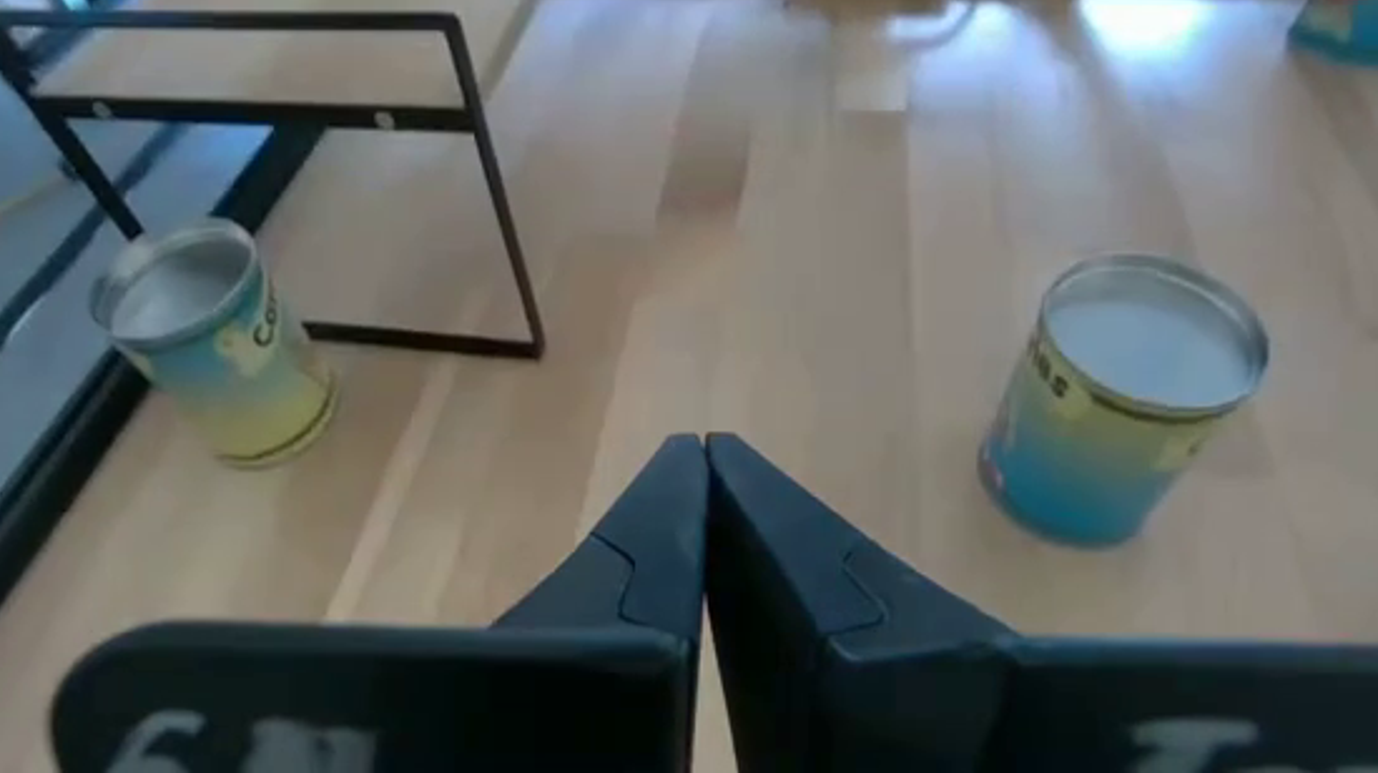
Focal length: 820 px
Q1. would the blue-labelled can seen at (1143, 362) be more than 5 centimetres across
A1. Yes.

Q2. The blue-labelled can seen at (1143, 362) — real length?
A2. close to 11 centimetres

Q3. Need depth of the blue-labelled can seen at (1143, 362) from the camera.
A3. The camera is 26 centimetres from the blue-labelled can seen at (1143, 362).

